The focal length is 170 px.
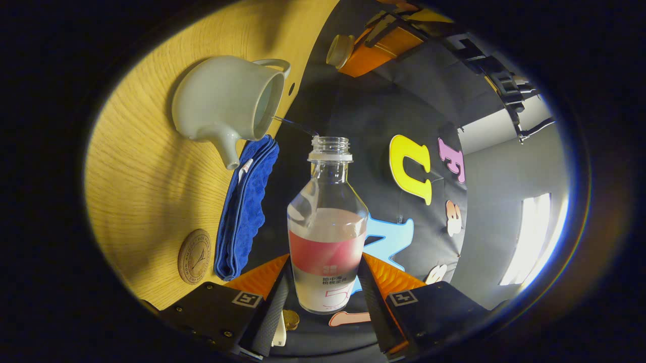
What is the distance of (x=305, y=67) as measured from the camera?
453mm

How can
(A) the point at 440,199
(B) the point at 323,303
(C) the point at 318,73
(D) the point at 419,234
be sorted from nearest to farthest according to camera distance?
(B) the point at 323,303 → (C) the point at 318,73 → (D) the point at 419,234 → (A) the point at 440,199

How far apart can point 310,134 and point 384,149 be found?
0.970 feet

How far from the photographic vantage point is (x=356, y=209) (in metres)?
0.095

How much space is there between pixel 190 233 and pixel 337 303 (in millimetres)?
168

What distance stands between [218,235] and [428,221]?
32.35 inches

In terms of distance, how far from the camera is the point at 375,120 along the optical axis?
1.844 ft

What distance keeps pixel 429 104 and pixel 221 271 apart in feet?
3.367

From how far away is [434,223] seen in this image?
676mm

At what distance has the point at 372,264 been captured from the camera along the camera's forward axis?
10.5cm

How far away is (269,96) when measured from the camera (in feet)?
0.354

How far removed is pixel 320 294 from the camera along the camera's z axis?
0.098 metres

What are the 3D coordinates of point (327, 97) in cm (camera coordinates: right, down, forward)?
(1.3, -36.3, 51.3)

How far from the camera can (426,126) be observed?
0.627m

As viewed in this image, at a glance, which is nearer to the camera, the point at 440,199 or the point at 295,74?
the point at 295,74

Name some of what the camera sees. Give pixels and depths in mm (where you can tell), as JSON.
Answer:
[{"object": "folded blue towel", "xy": [247, 201]}, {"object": "open pale ceramic teapot", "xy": [222, 103], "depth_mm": 68}]

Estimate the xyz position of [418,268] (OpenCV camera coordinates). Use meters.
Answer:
(0.463, 0.461, 0.600)

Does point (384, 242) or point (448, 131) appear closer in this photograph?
point (384, 242)
